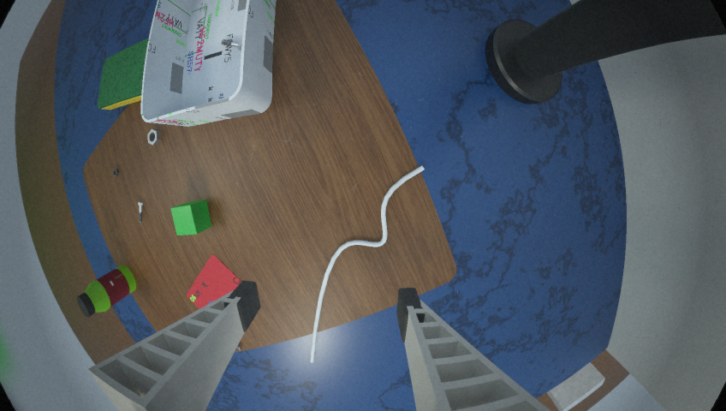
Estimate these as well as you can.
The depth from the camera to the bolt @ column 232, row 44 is 7.2 inches.
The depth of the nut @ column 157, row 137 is 7.9 inches.
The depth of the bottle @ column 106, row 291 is 7.4 inches.
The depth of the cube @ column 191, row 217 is 7.7 inches.
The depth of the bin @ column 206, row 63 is 7.5 inches.
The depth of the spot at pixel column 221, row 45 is 7.4 inches.
